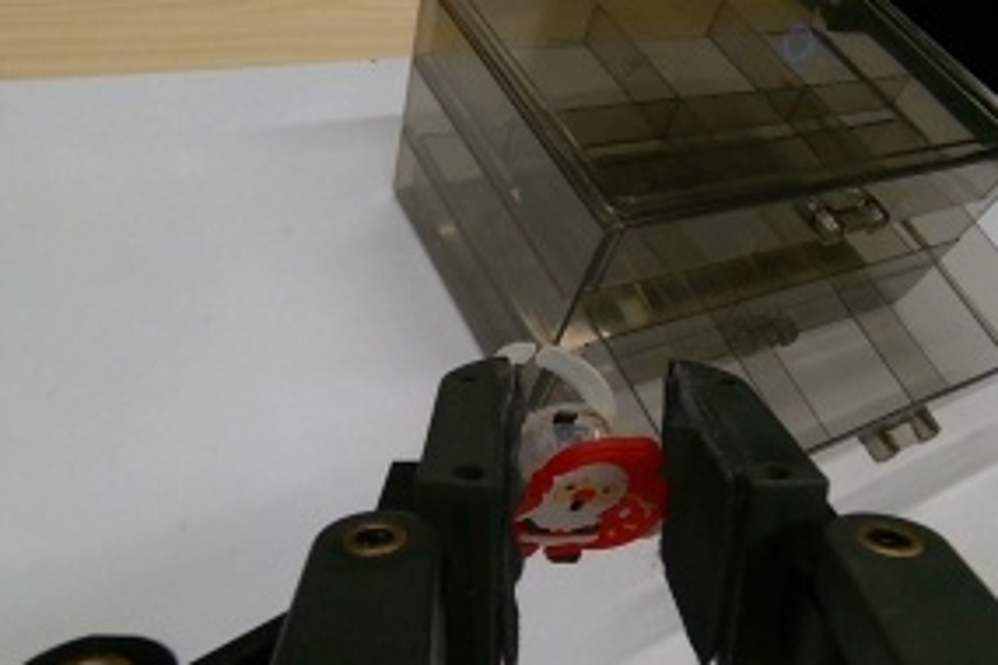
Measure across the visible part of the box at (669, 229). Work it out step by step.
Real size ≈ 25.6 cm
Edge pixels: (418, 229), (978, 229)
Size in the image = 978 − 418 = 560 px
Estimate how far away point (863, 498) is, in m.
0.325
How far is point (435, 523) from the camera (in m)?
0.081
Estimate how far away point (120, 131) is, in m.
0.328
